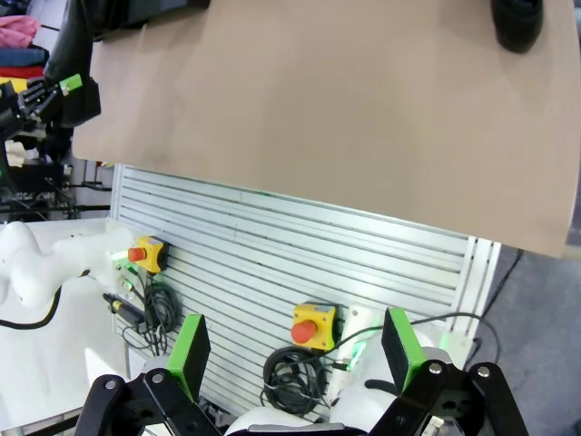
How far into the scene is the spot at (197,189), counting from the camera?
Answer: Roughly 78.4cm
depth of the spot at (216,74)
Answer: Roughly 56.2cm
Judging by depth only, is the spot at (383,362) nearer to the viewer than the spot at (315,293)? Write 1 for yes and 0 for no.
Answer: 1
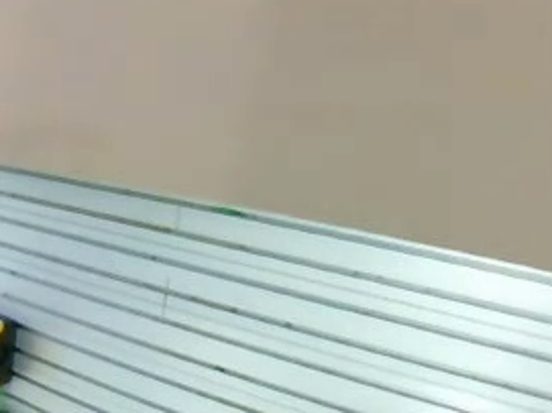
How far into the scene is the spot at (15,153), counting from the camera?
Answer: Roughly 64.7cm
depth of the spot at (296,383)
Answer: Roughly 65.7cm
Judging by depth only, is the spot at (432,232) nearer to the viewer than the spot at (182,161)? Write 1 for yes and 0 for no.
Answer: 1
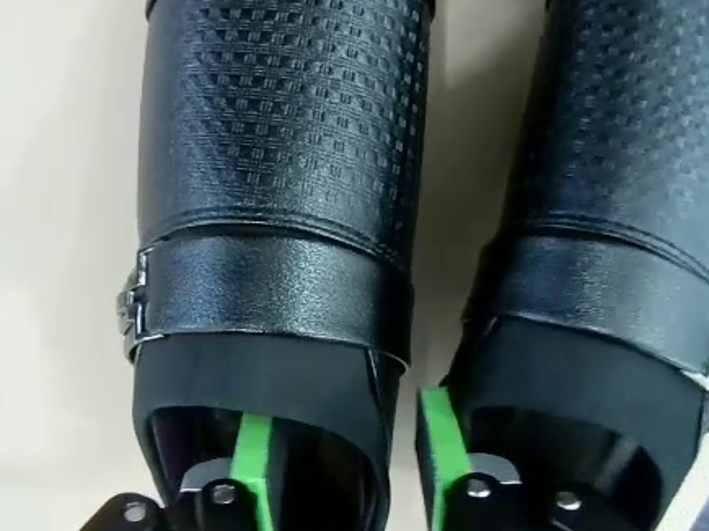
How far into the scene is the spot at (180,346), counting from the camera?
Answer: Roughly 12.2cm
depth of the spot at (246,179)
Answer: Roughly 13.4cm
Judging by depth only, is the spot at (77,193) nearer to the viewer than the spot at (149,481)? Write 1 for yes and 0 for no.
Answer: 1
